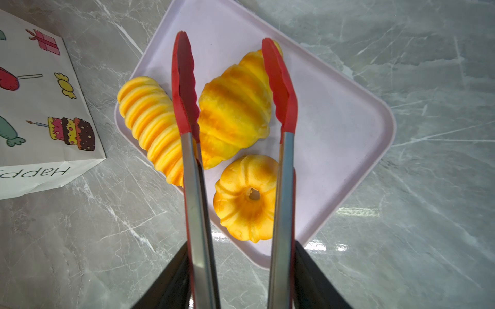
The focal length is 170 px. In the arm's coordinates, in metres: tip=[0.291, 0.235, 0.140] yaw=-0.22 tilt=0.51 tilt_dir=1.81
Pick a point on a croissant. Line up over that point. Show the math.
Croissant: at (235, 107)
Spot straight below the gripper: (263, 204)
Gap right in the picture ≈ -0.025 m
Gap up in the picture ≈ 0.089 m
Picture right, in the arm's axes = (cos(yaw), sin(yaw)) = (cos(-0.22), sin(-0.22)) = (0.976, -0.218)
Picture up, in the arm's axes = (-sin(yaw), cos(yaw)) = (0.218, 0.976)
Move = gap right × picture right + gap up × picture up = -0.025 × (0.976, -0.218) + 0.089 × (0.218, 0.976) = (-0.005, 0.092) m
New position = tip + move = (0.291, 0.235) + (-0.005, 0.092) = (0.286, 0.327) m
Length of the move = √((-0.005)² + 0.092²) = 0.092 m
Lined up before moving (within 0.02 m)? 0.092 ≥ 0.02, so no
